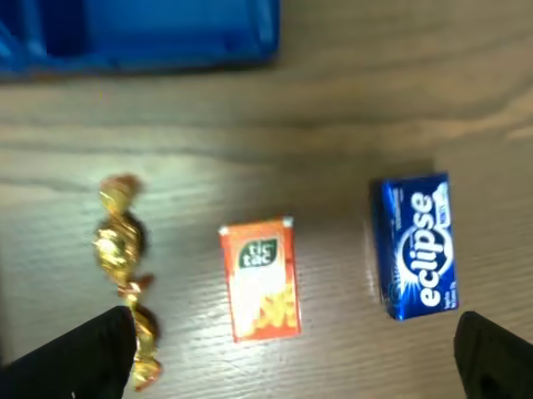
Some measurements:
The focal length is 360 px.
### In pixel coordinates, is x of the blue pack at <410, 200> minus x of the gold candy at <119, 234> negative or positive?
Positive.

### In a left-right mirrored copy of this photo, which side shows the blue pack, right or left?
Left.

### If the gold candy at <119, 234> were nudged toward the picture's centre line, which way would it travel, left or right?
Right.

